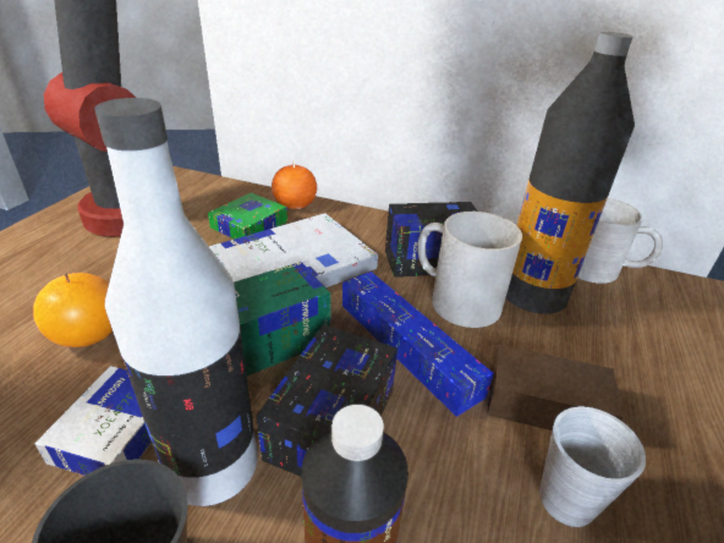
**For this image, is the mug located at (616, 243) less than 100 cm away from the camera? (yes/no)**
yes

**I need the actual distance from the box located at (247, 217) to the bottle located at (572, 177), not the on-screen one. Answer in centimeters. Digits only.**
44.2

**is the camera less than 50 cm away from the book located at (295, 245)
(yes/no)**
no

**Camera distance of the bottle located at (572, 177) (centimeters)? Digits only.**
49.9

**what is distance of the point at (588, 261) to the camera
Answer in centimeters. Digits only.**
64.9

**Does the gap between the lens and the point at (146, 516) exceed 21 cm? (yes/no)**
yes

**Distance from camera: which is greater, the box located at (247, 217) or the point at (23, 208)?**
point at (23, 208)

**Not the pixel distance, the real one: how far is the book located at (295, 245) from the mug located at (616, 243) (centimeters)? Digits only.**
42.6

